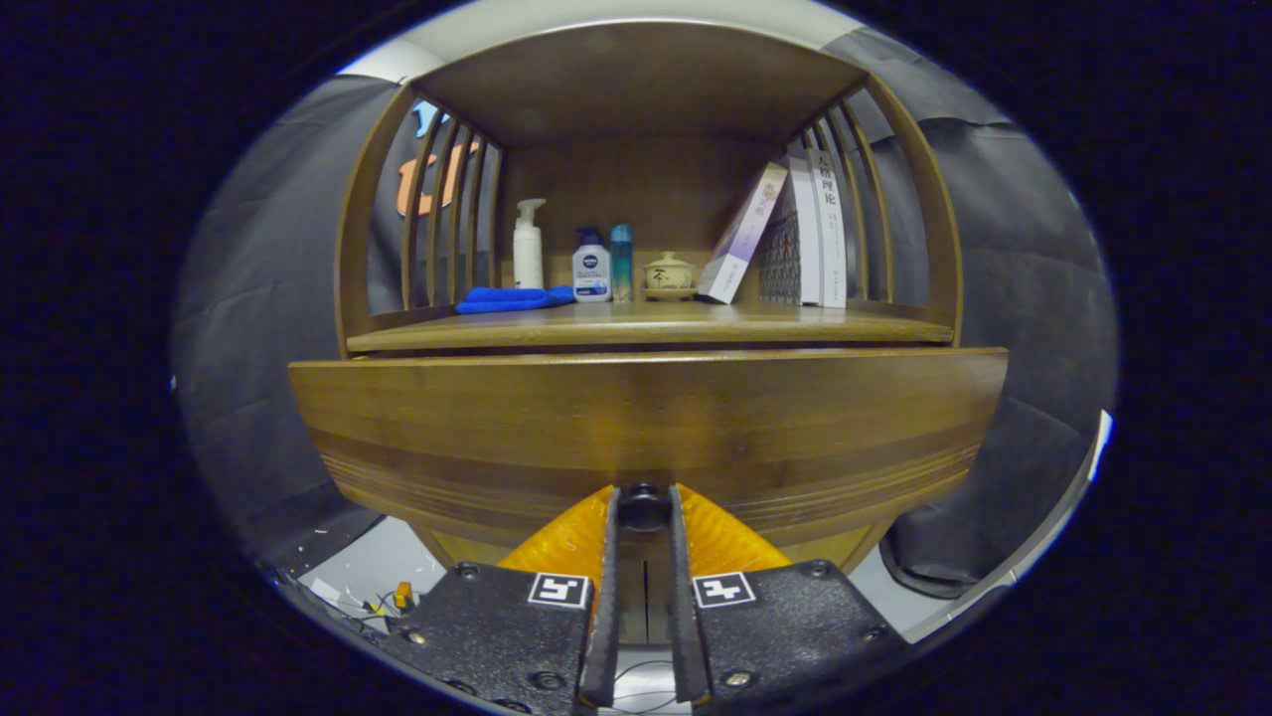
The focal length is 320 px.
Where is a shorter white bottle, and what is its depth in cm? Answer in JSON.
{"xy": [591, 266], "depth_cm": 48.0}
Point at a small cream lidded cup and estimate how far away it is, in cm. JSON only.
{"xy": [669, 274], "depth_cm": 44.1}
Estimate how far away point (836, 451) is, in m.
0.14
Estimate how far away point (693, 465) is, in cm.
14.6
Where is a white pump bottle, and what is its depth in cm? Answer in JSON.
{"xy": [528, 248], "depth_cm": 43.6}
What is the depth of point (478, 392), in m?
0.14
